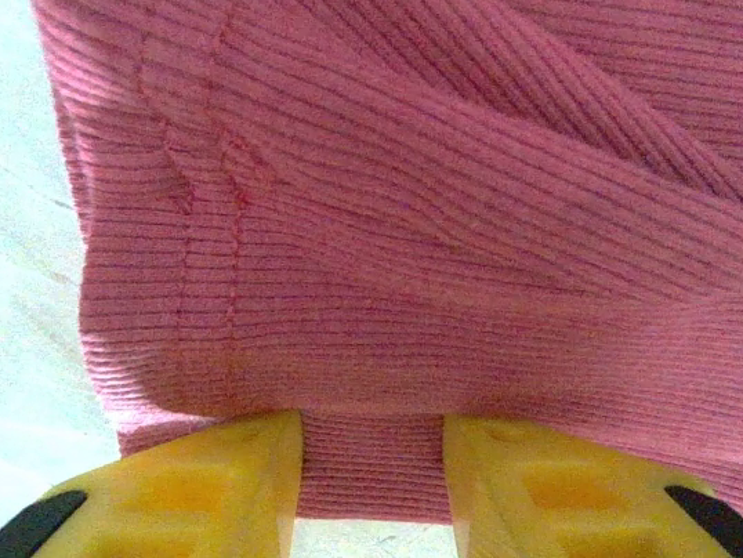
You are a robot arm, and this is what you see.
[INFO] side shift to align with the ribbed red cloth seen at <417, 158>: right by 5 millimetres
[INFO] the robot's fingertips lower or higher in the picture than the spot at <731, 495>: higher
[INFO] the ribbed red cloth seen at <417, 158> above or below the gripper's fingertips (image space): above
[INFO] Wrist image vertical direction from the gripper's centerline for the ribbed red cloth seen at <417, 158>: up
